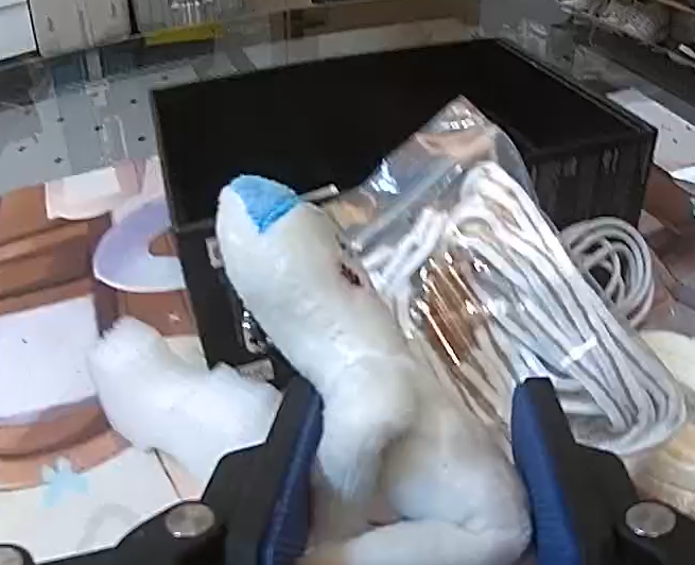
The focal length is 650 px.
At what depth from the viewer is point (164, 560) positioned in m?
0.07

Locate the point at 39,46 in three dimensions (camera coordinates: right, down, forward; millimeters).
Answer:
(-929, -668, 1685)

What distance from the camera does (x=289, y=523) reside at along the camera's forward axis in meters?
0.09

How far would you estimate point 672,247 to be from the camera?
0.28 m

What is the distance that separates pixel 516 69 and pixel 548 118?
32 millimetres

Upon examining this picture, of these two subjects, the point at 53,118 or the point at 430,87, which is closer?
the point at 430,87

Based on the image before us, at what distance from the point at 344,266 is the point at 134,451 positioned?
132 mm

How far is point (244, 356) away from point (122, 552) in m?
0.14

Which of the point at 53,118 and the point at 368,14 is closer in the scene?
the point at 53,118

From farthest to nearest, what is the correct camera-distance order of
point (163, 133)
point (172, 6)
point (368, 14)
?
1. point (172, 6)
2. point (368, 14)
3. point (163, 133)

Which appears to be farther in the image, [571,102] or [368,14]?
[368,14]

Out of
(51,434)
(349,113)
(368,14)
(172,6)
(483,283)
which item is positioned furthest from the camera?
(172,6)

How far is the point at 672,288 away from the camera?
0.857ft

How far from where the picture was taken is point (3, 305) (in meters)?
0.27

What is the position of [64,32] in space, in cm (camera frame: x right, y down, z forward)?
(-85.2, -70.7, 168.8)

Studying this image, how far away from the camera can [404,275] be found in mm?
137

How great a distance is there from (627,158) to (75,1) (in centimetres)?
184.3

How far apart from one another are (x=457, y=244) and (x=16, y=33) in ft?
6.35

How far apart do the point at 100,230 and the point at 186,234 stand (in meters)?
0.16

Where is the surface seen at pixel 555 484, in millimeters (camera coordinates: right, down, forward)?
(29, 30, 88)

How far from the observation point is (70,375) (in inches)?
9.40

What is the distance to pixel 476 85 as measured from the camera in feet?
1.04

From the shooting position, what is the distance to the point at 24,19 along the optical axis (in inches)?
63.80
